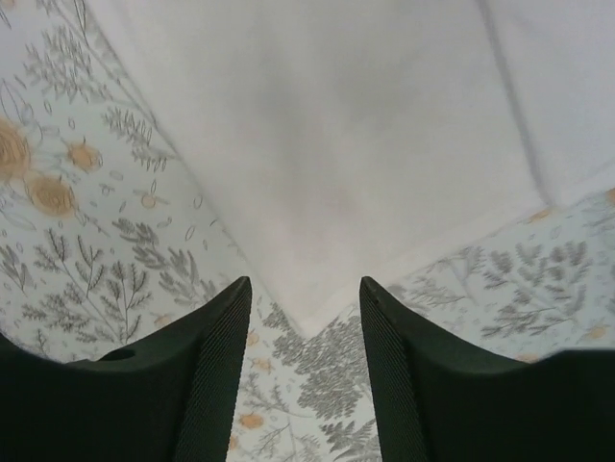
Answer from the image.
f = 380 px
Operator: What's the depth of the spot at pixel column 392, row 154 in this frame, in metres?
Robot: 0.252 metres
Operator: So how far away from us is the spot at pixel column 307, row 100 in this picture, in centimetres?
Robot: 23.6 centimetres
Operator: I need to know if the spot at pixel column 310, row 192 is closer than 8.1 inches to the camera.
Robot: no
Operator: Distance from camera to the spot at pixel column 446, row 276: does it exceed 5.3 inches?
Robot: yes
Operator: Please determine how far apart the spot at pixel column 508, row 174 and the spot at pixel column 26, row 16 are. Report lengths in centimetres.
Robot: 31.4 centimetres
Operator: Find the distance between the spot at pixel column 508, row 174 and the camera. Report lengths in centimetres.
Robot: 26.2 centimetres
